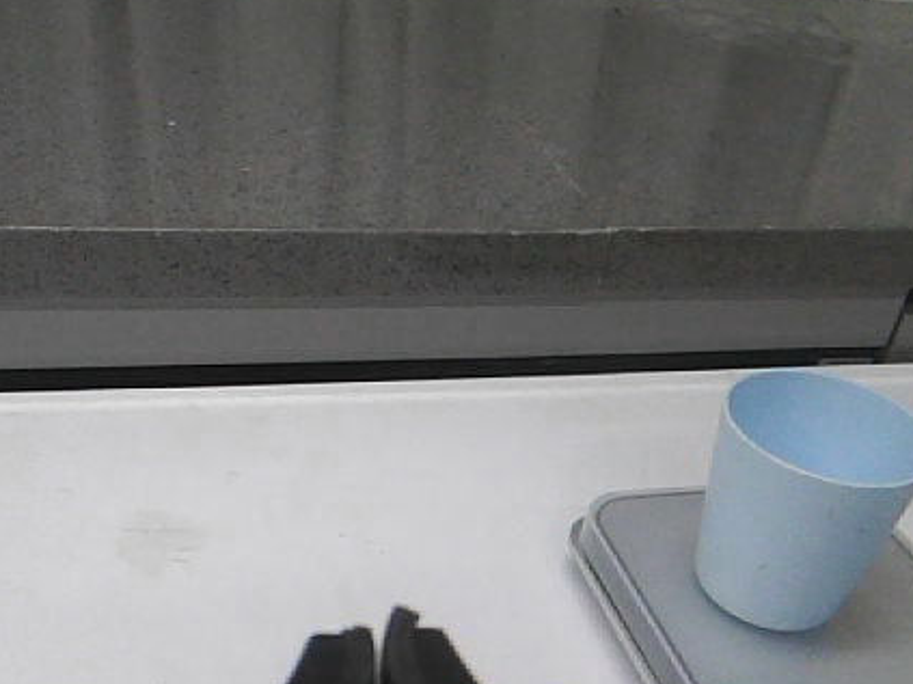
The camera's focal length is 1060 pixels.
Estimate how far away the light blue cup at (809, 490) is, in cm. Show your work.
Actual span ≈ 9.9 cm
Edge pixels: (764, 625), (846, 380)
Apparent span = sqrt((846 - 764)^2 + (625 - 380)^2) = 258 px
Distance = focal length * actual span / apparent span = 1060 * 9.9 / 258 = 40.7 cm
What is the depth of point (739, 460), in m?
0.38
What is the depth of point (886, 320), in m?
0.68
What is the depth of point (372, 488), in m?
0.54
